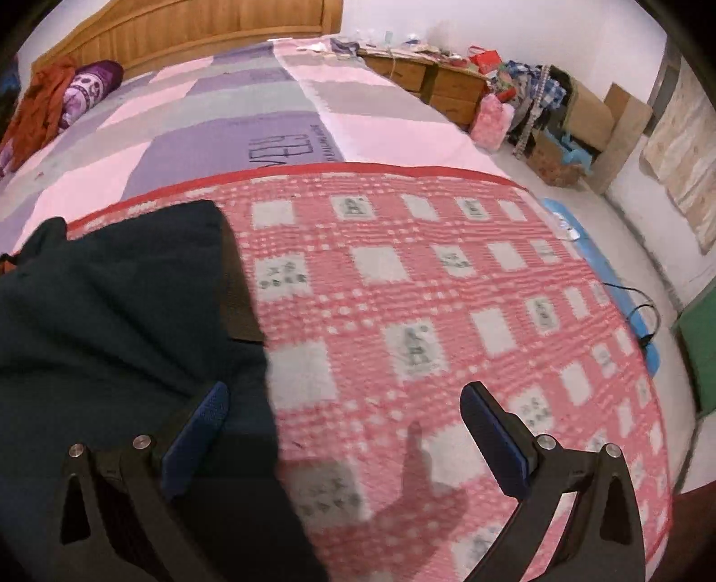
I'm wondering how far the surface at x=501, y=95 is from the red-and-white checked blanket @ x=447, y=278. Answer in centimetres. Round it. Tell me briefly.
About 203 cm apart.

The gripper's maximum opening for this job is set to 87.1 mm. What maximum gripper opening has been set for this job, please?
87.1 mm

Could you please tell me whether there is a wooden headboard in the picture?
Yes, there is a wooden headboard at the back of the bed.

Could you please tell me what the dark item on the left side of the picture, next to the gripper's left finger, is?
It is a dark piece of fabric that looks like clothing.

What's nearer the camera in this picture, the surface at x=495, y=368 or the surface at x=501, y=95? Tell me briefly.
The surface at x=495, y=368.

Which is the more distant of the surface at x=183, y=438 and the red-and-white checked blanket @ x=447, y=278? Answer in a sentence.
The red-and-white checked blanket @ x=447, y=278 is the more distant one.

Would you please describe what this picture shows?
A gripper is held over a bed with checked coverings and a dark piece of clothing on it, in a room with a wooden desk and assorted belongings in the background.

